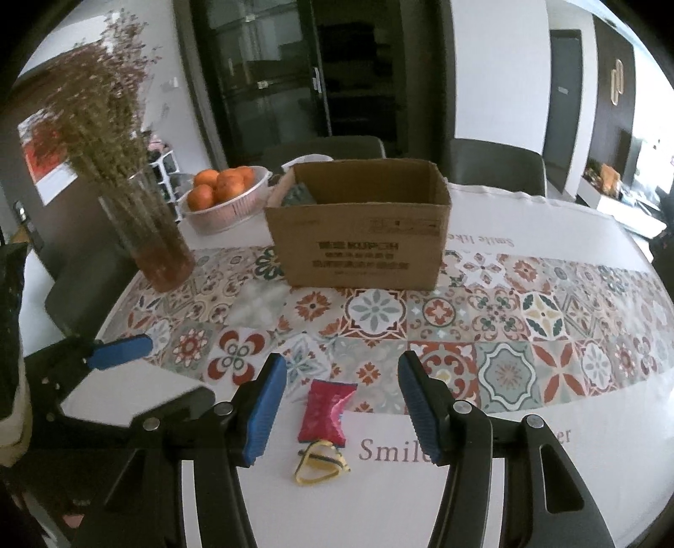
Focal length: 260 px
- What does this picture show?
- Black robot gripper fingers with blue pads reach over a dining table that holds a cardboard box, a basket of orange fruit, a vase of dried flowers and two small wrapped items.
- Is the red packet at (327,415) less than 4in away from where the picture was taken?
- No.
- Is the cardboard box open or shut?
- The cardboard box is open at the top.
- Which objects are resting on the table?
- Cardboard box, basket of orange fruit, vase of dried flowers, shiny red packet, small yellow-and-clear item
- Which is at a greater distance from the camera, point (283,452) or point (512,358)?
- Point (512,358).
- Is the camera closer to point (249,202) than to point (504,412)?
- No.
